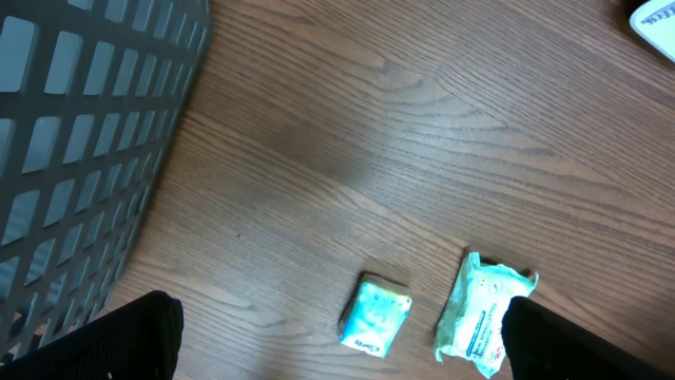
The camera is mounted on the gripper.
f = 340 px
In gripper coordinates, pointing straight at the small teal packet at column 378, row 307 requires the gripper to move down.
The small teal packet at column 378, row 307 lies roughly 25.8cm from the fingertips.
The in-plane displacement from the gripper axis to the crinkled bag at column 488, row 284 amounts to 14.7cm right and 15.8cm down.
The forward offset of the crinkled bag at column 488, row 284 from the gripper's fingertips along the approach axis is 19.0cm.
